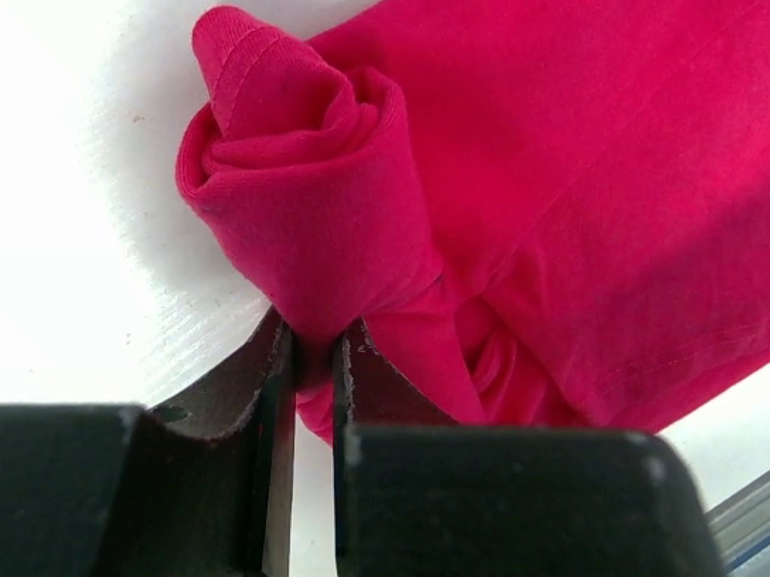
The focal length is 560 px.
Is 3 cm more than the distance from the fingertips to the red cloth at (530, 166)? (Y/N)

N

